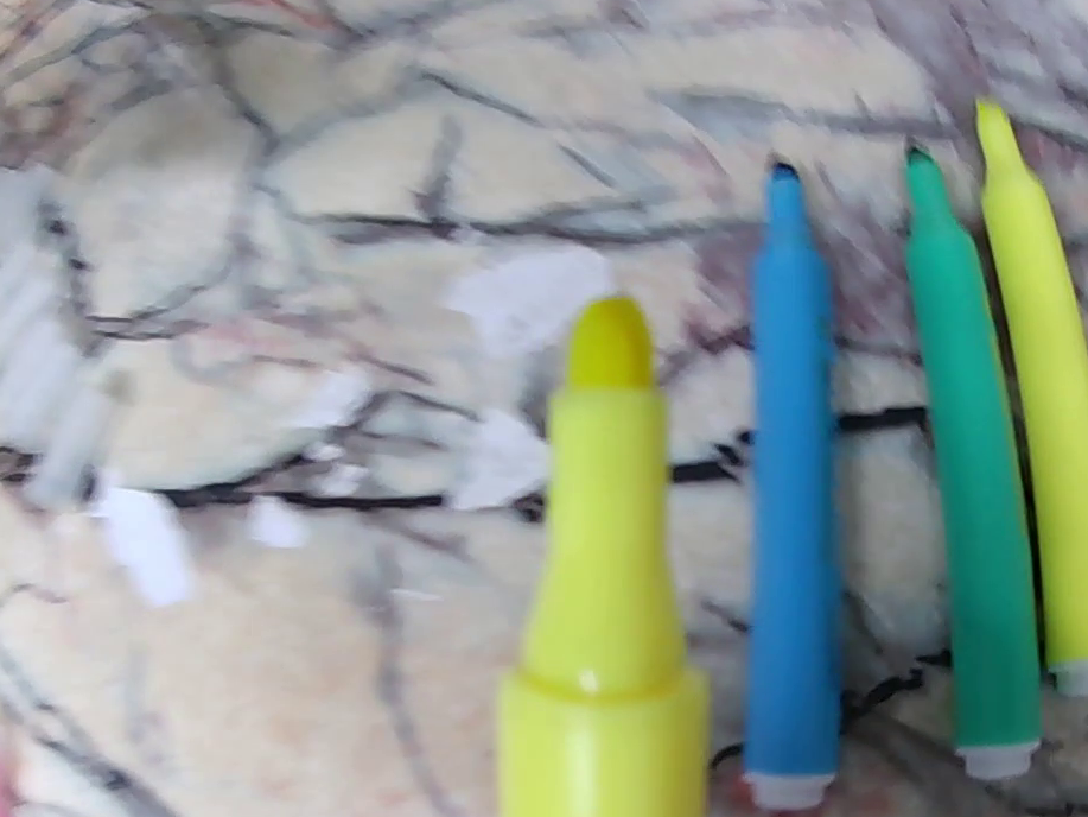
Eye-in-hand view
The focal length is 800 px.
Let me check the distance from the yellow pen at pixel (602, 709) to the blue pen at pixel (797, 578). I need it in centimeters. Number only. 8
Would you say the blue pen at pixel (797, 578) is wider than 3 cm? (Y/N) N
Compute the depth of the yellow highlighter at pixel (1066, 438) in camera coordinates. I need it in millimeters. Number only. 118
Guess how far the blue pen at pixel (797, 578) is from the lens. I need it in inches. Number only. 5
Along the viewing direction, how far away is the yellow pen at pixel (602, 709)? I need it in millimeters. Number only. 50
